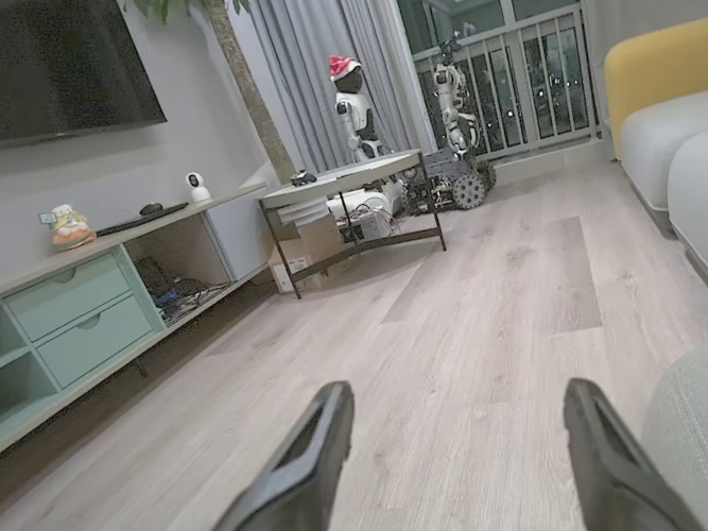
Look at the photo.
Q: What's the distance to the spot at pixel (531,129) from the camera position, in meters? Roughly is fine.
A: 3.72 meters
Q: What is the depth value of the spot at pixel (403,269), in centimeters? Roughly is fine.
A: 237 centimeters
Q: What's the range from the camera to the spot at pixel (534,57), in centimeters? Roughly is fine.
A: 358 centimeters
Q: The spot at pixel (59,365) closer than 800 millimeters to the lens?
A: no
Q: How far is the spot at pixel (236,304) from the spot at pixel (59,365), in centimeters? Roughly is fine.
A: 112 centimeters
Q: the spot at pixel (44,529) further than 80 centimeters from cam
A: yes
